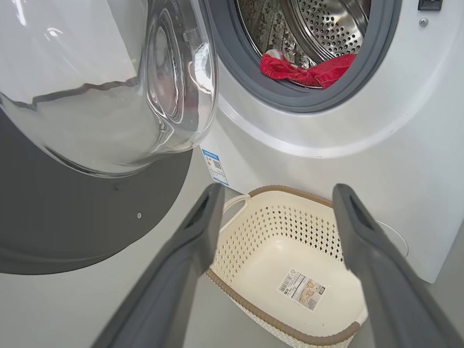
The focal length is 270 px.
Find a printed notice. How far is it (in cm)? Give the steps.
Pixel: (300, 288)
Edges: (284, 278), (320, 299)
Apparent size = sqrt((320 - 284)^2 + (299 - 278)^2) = 42 px
Physical size ≈ 8.2 cm
Distance = focal length * physical size / apparent size = 270 * 8.2 / 42 = 52.7 cm
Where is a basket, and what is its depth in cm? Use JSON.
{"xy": [278, 270], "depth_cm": 59.6}
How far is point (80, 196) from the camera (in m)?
0.277
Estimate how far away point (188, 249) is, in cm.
8.0
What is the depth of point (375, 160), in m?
0.413
